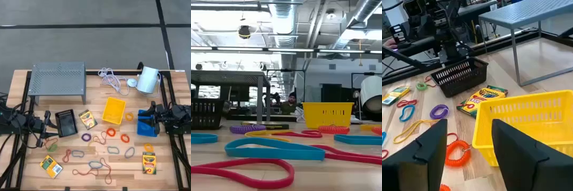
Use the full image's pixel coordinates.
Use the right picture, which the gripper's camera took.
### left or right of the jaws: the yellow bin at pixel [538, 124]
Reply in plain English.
In this image, the yellow bin at pixel [538, 124] sits on the gripper's right.

